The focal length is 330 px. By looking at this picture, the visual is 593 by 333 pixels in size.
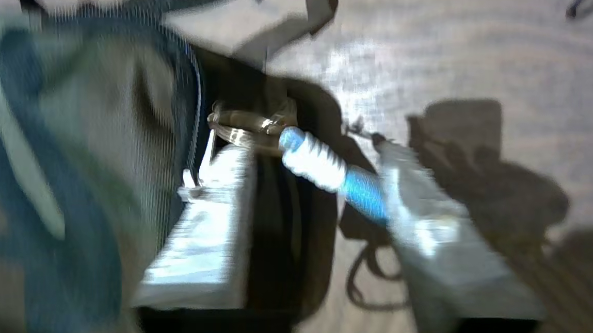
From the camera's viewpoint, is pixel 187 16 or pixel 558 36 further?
pixel 187 16

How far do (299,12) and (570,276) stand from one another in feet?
0.943

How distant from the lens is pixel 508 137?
0.249 meters

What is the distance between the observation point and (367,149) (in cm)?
27.6

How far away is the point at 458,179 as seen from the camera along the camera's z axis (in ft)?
0.852

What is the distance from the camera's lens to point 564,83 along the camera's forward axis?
0.236 meters

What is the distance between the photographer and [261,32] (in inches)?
11.09

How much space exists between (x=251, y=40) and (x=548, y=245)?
0.925 ft

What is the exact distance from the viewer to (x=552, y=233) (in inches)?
9.70

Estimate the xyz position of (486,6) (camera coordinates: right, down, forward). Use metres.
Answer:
(0.138, -0.116, 0.245)

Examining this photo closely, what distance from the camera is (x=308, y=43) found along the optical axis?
27.7cm

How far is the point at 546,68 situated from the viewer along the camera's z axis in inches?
9.39

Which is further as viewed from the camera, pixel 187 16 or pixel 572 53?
pixel 187 16

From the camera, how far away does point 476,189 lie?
10.12 inches

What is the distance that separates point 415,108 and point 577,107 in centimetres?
10.7

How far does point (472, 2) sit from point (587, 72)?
3.60 inches

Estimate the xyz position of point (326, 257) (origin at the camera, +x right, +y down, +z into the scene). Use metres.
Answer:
(0.026, 0.078, 0.284)

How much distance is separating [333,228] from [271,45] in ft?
0.535

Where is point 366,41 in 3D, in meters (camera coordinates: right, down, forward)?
(0.056, -0.100, 0.269)

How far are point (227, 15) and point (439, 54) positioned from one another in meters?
0.176
